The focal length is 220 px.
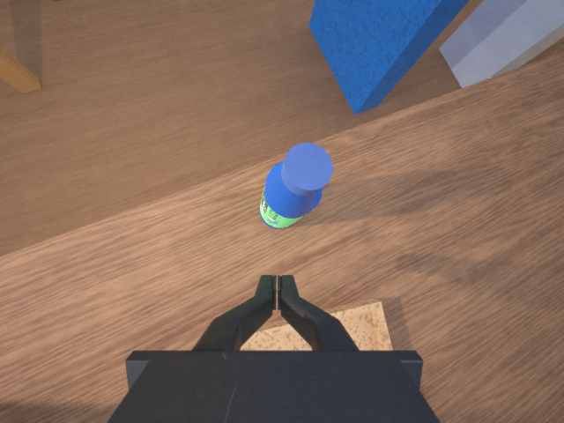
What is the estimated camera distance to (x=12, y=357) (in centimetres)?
21.1

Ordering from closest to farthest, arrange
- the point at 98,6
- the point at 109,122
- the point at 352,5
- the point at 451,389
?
the point at 451,389, the point at 352,5, the point at 109,122, the point at 98,6

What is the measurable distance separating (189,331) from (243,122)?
92.6cm

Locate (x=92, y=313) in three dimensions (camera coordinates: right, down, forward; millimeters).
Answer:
(-192, 103, 226)

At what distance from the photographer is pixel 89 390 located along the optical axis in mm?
214

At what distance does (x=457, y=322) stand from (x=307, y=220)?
22.8cm

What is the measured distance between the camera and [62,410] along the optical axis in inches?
8.21

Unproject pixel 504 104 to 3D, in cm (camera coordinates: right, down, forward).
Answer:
(35.6, -17.1, 35.8)

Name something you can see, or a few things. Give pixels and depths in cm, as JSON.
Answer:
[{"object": "bottle", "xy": [299, 178], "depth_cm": 13.1}]

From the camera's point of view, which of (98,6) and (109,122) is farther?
(98,6)

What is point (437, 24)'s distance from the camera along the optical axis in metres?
0.68

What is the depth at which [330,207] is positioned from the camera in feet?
0.93

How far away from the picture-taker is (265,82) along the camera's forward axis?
41.35 inches

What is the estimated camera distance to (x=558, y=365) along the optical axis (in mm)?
289

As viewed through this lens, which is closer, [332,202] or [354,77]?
[332,202]

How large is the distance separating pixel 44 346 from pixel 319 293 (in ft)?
0.92

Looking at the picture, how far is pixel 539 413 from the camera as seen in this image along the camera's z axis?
27.4 centimetres

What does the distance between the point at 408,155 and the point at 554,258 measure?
25.6 cm
